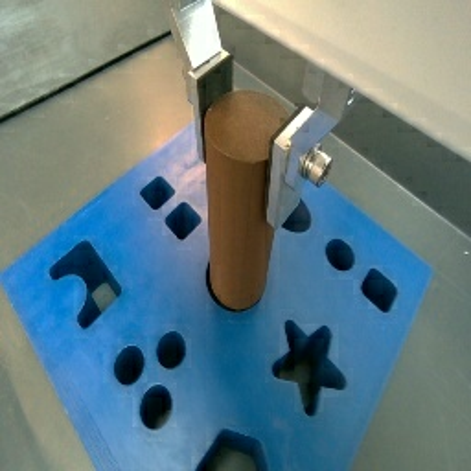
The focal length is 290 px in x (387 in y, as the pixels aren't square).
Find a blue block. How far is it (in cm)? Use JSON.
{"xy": [127, 271], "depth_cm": 20.7}
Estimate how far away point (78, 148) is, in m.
0.340
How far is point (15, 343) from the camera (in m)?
0.232
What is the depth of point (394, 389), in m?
0.226
